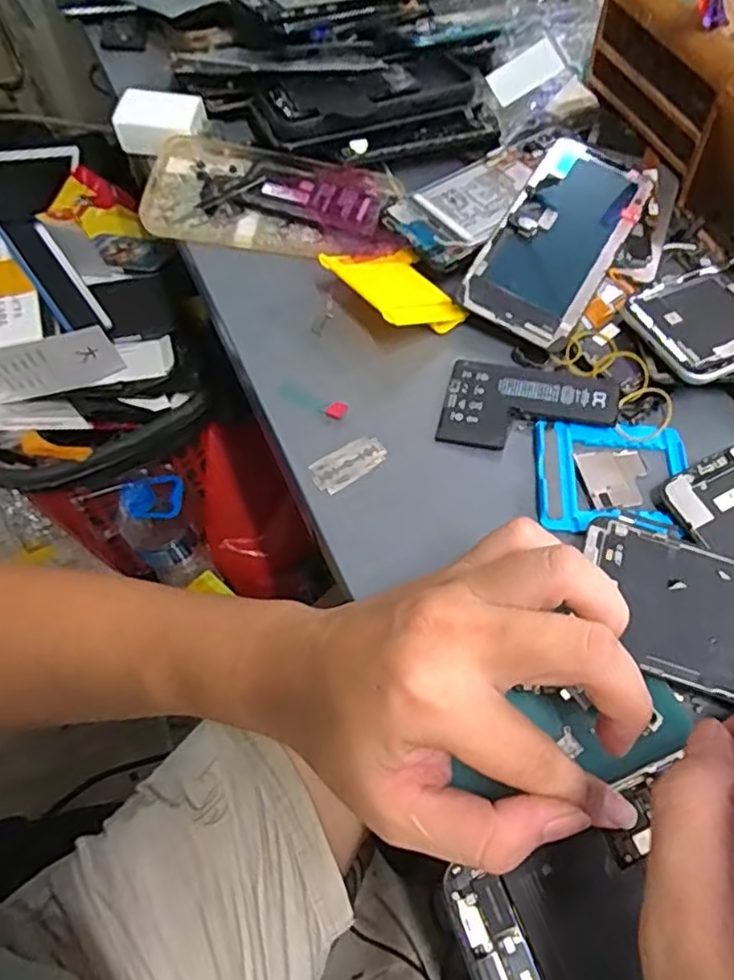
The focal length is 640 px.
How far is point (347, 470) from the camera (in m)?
0.341
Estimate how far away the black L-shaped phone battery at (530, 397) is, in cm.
36.4
